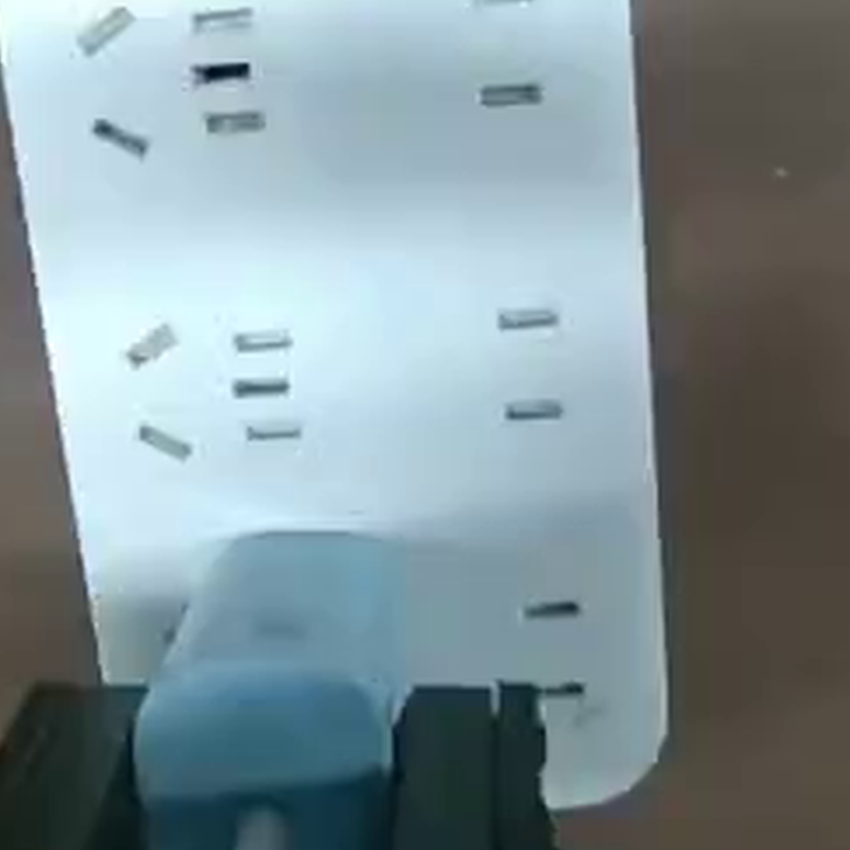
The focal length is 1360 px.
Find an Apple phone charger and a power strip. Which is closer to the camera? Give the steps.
Apple phone charger: pixel (267, 732), depth ≈ 13.3 cm
Power strip: pixel (295, 110), depth ≈ 17.2 cm
Depths: 13.3 < 17.2
Answer: Apple phone charger
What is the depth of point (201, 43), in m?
0.171
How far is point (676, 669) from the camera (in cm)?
21.2
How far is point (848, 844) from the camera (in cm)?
21.9
